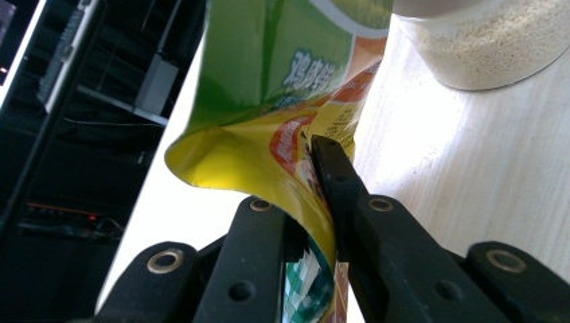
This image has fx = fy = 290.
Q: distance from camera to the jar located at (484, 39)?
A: The jar located at (484, 39) sits about 14.0cm away.
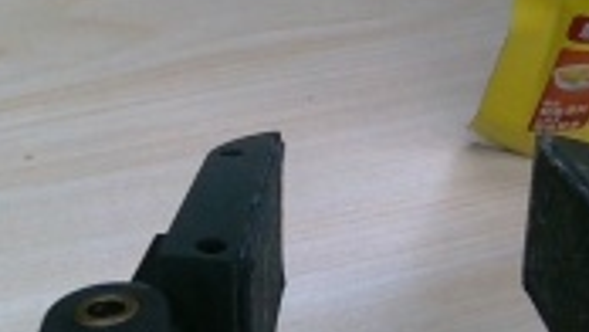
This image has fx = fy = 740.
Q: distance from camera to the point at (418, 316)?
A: The point at (418, 316) sits about 16.4cm away.
